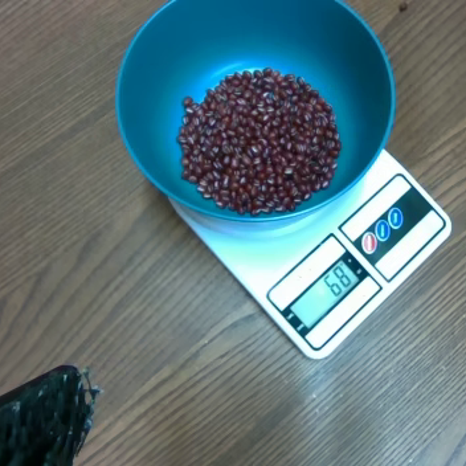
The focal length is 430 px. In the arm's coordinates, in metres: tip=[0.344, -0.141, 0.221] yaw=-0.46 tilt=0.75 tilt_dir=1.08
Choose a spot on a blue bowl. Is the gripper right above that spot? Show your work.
Blue bowl: pixel (208, 39)
Spot straight below the gripper: (286, 375)
Error right in the picture ≈ -0.060 m
Error up in the picture ≈ 0.226 m
Picture right, in the arm's axes = (cos(yaw), sin(yaw)) = (cos(-0.46), sin(-0.46)) = (0.896, -0.444)
Picture up, in the arm's axes = (-sin(yaw), cos(yaw)) = (0.444, 0.896)
Move = error right · picture right + error up · picture up = -0.060 · (0.896, -0.444) + 0.226 · (0.444, 0.896) = (0.047, 0.229) m
New position = tip + move = (0.344, -0.141) + (0.047, 0.229) = (0.391, 0.088) m
Length of the move = √(0.047² + 0.229²) = 0.234 m
Lined up (within 0.02 m)? 0.234 ≥ 0.02, so no
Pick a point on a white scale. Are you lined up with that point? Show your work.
White scale: pixel (319, 264)
Spot straight below the gripper: (286, 375)
Error right in the picture ≈ 0.022 m
Error up in the picture ≈ 0.077 m
Picture right, in the arm's axes = (cos(yaw), sin(yaw)) = (cos(-0.46), sin(-0.46)) = (0.896, -0.444)
Picture up, in the arm's axes = (-sin(yaw), cos(yaw)) = (0.444, 0.896)
Move = error right · picture right + error up · picture up = 0.022 · (0.896, -0.444) + 0.077 · (0.444, 0.896) = (0.054, 0.059) m
New position = tip + move = (0.344, -0.141) + (0.054, 0.059) = (0.398, -0.082) m
Length of the move = √(0.054² + 0.059²) = 0.080 m
Lined up (within 0.02 m)? 0.080 ≥ 0.02, so no
